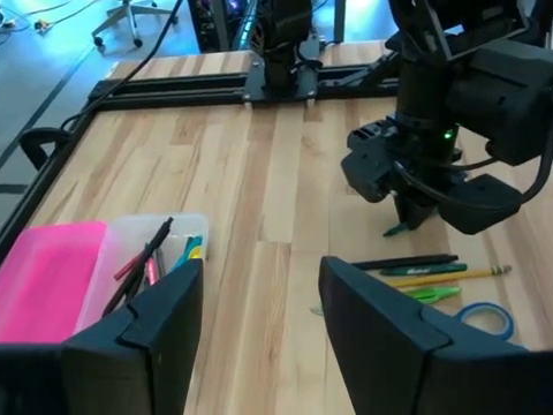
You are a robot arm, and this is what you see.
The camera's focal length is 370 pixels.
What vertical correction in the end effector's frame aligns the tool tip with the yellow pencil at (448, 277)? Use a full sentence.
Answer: The gripper's vertical error to the yellow pencil at (448, 277), expressed in its own frame, is 146 millimetres down.
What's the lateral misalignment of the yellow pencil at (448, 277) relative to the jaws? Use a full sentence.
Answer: For the fingers to line up with the yellow pencil at (448, 277), the hand should shift 223 millimetres right.
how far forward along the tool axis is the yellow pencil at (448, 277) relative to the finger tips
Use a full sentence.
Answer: The approach-axis offset between the TCP and the yellow pencil at (448, 277) is 252 millimetres.
